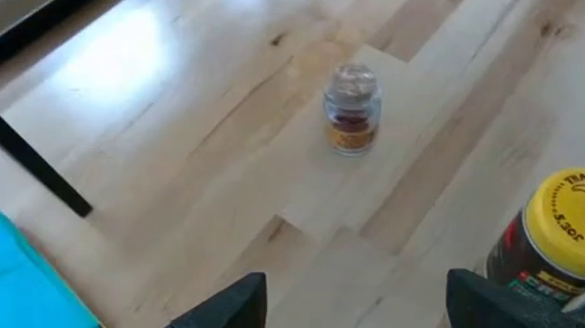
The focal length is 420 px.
Would a move to the left bring the gripper in line with the yellow-lidded jar?
=> No.
Compute the distance along the gripper's forward axis from the finger tips to the yellow-lidded jar. (Unit: centimetres)
=> 5.7
